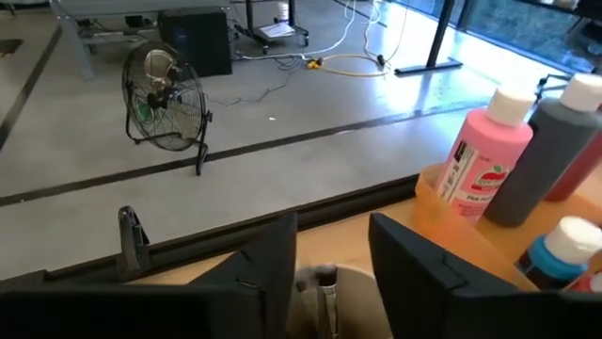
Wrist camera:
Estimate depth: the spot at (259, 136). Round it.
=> Approximately 192 cm.
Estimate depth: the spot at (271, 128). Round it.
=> Approximately 200 cm.
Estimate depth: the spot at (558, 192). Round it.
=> Approximately 37 cm.
